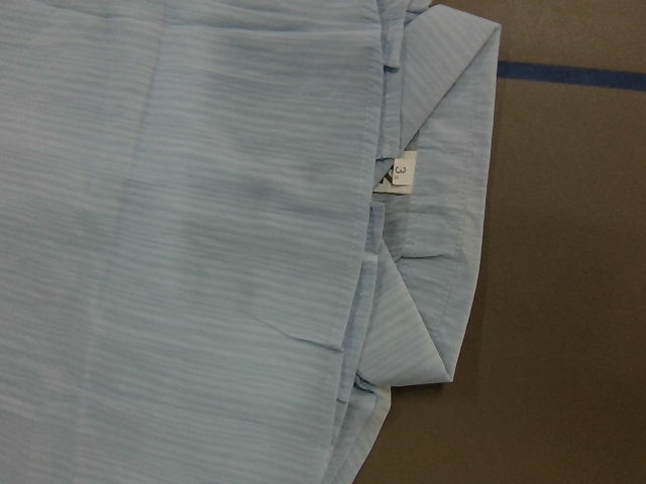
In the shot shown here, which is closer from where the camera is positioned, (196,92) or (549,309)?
(549,309)

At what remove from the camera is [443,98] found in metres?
0.268

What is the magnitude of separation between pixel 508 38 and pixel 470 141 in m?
0.064

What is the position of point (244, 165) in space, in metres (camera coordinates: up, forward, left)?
(0.045, 0.282, 0.048)

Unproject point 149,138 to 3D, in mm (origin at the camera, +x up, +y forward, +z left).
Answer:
(64, 292, 109)

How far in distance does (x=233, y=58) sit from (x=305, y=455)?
0.788ft

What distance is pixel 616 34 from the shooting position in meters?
0.259

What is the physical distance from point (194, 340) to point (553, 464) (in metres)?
0.210

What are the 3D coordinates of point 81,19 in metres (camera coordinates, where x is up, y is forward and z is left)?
(0.147, 0.308, 0.161)

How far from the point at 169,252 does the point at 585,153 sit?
0.247 meters

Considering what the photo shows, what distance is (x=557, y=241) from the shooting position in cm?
25.5

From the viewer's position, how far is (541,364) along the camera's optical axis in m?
0.251

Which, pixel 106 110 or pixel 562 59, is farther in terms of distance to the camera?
pixel 106 110

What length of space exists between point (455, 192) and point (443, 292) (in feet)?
0.187

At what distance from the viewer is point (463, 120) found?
266mm

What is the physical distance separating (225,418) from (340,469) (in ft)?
0.235

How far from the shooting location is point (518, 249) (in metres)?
0.258

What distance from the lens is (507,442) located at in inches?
9.86

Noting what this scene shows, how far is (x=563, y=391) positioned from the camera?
0.248m

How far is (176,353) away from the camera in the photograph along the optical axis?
0.279m
